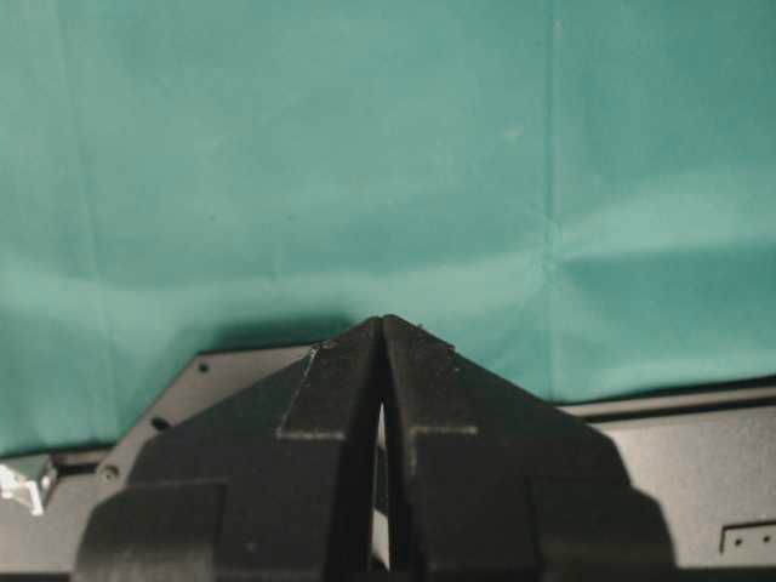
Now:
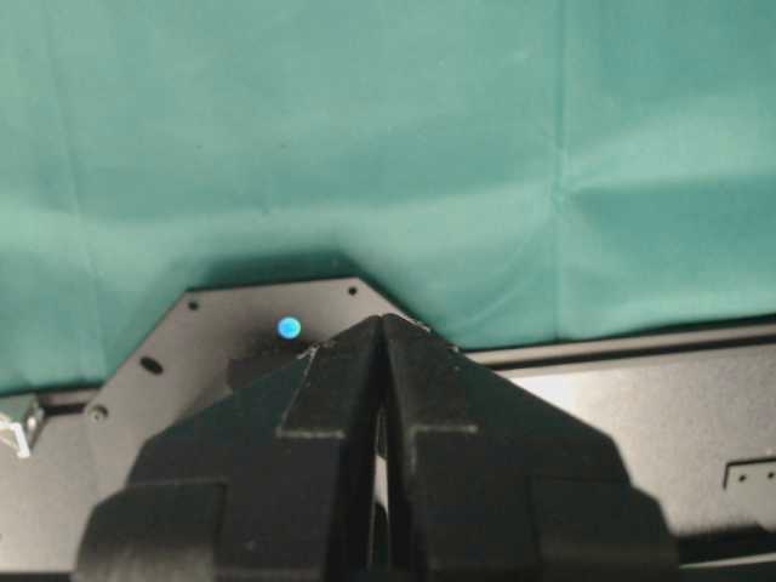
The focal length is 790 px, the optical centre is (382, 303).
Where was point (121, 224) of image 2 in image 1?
[137, 291]
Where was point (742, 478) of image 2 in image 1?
[738, 542]
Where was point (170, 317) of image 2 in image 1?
[180, 379]
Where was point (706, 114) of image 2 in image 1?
[688, 189]
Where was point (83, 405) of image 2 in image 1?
[95, 465]
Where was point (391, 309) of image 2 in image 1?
hidden
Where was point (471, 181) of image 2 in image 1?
[467, 251]
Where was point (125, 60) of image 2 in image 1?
[145, 140]
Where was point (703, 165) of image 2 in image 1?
[687, 236]
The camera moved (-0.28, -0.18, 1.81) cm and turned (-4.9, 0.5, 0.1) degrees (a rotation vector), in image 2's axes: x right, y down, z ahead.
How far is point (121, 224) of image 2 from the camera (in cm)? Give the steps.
In image 1: (137, 291)
Lens distortion: small
With the camera's turn undone = (137, 291) rotated by (4.9, -0.5, -0.1) degrees = (128, 223)
Disparity in x = 128 - 121 = 7 px, too small to triangulate
Estimated depth ~ 35.3 cm
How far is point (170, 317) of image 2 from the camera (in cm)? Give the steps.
In image 1: (180, 379)
Lens distortion: small
With the camera's turn undone = (180, 379) rotated by (4.9, -0.5, -0.1) degrees = (174, 312)
Disparity in y = 312 - 317 = -5 px, too small to triangulate
Estimated depth ~ 36.2 cm
